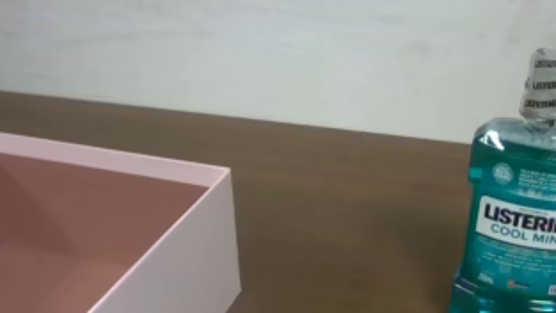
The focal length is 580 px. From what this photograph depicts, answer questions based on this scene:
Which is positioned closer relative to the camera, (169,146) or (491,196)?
(491,196)

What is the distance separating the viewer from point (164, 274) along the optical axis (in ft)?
0.941

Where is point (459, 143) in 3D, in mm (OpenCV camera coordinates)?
(197, -15, 609)

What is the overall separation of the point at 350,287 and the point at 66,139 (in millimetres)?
381

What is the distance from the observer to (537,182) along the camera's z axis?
0.934 ft

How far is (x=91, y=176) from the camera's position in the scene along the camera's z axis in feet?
1.293

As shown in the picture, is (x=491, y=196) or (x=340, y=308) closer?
(x=491, y=196)

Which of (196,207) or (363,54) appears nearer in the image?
(196,207)

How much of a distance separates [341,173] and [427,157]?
0.317 ft

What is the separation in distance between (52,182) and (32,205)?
1.20 inches

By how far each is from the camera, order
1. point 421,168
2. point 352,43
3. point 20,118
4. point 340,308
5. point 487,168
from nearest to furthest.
point 487,168
point 340,308
point 421,168
point 352,43
point 20,118

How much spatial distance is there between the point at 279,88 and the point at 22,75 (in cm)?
33.4

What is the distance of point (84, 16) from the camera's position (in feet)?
2.297

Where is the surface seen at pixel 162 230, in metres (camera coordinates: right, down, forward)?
(-0.074, 0.049, 0.391)

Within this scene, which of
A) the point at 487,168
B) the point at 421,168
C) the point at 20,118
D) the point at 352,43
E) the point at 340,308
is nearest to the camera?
the point at 487,168

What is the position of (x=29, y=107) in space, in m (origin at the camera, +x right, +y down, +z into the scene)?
(-0.287, -0.056, 0.727)

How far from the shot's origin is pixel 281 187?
1.736ft

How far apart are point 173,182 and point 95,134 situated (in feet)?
1.023

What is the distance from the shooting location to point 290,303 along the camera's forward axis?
0.383 meters

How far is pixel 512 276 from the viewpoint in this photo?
0.314 metres

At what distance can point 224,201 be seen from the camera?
0.350m

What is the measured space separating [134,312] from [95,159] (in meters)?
0.149

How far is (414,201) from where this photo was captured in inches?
19.56
